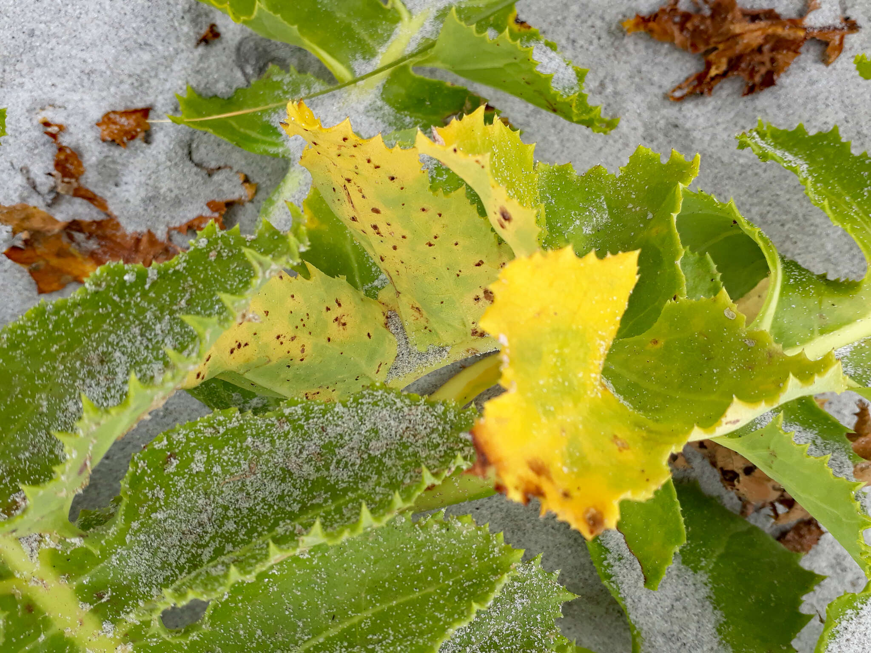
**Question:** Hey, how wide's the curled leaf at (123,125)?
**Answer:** 0.5 inches

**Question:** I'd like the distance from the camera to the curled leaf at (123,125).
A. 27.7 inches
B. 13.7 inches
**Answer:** B

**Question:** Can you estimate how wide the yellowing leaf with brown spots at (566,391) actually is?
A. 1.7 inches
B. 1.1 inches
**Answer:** A

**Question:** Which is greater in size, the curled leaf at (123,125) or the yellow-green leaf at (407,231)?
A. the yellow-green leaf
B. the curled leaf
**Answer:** A

